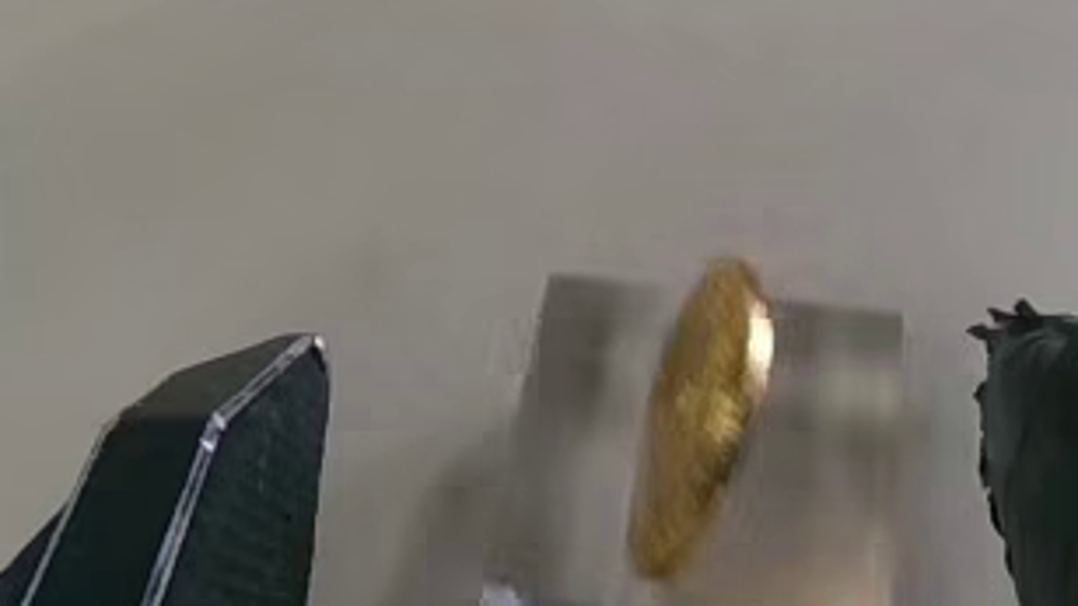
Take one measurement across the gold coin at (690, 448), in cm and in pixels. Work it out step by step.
True span ≈ 2.4 cm
Opposite edges: (650, 579), (748, 265)
Span in pixels = sqrt((748 - 650)^2 + (579 - 265)^2) = 329 px
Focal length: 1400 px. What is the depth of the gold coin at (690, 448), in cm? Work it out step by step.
Distance from the camera = focal length * true span / span in pixels = 1400 * 2.4 / 329 = 10.2 cm
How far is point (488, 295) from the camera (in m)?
0.13
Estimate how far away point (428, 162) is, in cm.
14.4
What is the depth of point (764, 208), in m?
0.14
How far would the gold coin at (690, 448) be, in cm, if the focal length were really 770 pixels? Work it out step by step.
Distance from the camera = focal length * true span / span in pixels = 770 * 2.4 / 329 = 5.6 cm
